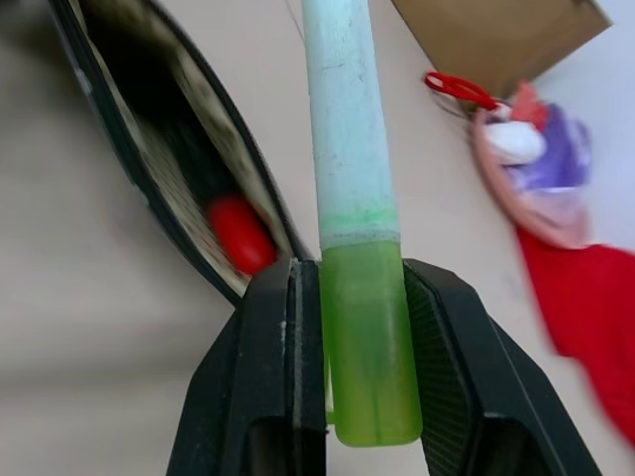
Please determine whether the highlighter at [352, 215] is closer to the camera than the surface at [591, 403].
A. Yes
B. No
A
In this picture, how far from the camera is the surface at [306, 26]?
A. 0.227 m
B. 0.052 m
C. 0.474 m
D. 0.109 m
D
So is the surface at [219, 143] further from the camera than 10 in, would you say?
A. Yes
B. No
B
